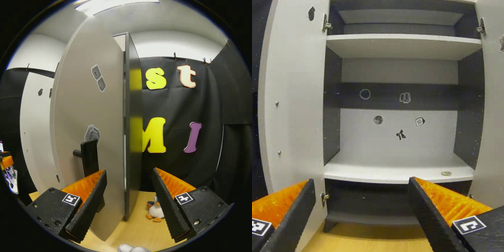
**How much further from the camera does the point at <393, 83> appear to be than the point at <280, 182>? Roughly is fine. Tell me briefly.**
The gap is 16 inches.

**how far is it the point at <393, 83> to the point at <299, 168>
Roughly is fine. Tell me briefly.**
Looks like 20 inches.

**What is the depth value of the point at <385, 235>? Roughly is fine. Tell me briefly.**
25 inches.

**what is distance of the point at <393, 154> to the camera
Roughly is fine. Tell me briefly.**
I'd estimate 30 inches.

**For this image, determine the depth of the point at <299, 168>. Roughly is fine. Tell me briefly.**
The camera is 15 inches from the point at <299, 168>.

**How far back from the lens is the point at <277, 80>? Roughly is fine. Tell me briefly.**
Its depth is about 11 inches.

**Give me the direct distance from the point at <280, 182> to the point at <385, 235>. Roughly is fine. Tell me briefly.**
That's roughly 22 inches.

